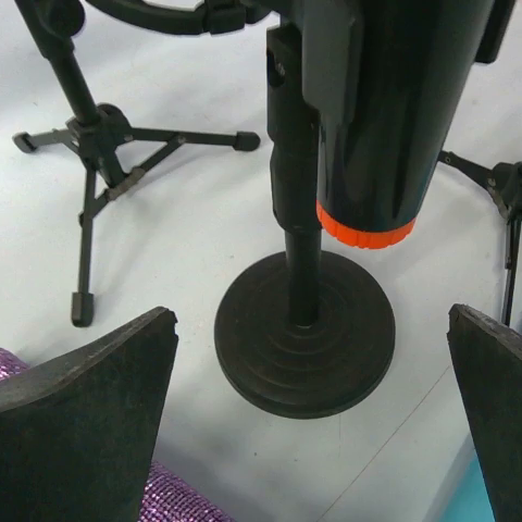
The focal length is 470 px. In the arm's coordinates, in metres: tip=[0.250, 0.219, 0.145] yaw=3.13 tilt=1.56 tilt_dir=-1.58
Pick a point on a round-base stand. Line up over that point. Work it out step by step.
Round-base stand: at (303, 370)
Where the gripper would land: (312, 446)
Offset right in the picture ≈ -0.005 m
Offset up in the picture ≈ 0.039 m
Picture right, in the arm's axes = (cos(yaw), sin(yaw)) = (cos(3.13), sin(3.13)) = (-1.000, 0.012)
Picture up, in the arm's axes = (-sin(yaw), cos(yaw)) = (-0.012, -1.000)
Move = offset right × picture right + offset up × picture up = -0.005 × (-1.000, 0.012) + 0.039 × (-0.012, -1.000) = (0.005, -0.039) m
Target = tip + move = (0.250, 0.219) + (0.005, -0.039) = (0.255, 0.180) m
Distance to move = √(0.005² + (-0.039)²) = 0.039 m
Lined up already (within 0.02 m)? 0.039 ≥ 0.02, so no
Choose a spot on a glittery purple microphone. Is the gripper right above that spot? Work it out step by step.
Glittery purple microphone: at (172, 500)
Where the gripper would land: (312, 446)
Offset right in the picture ≈ -0.063 m
Offset up in the picture ≈ -0.033 m
Picture right, in the arm's axes = (cos(yaw), sin(yaw)) = (cos(3.13), sin(3.13)) = (-1.000, 0.012)
Picture up, in the arm's axes = (-sin(yaw), cos(yaw)) = (-0.012, -1.000)
Move = offset right × picture right + offset up × picture up = -0.063 × (-1.000, 0.012) + (-0.033) × (-0.012, -1.000) = (0.063, 0.032) m
Target = tip + move = (0.250, 0.219) + (0.063, 0.032) = (0.313, 0.251) m
Distance to move = √(0.063² + 0.032²) = 0.071 m
Lined up (within 0.02 m)? 0.071 ≥ 0.02, so no
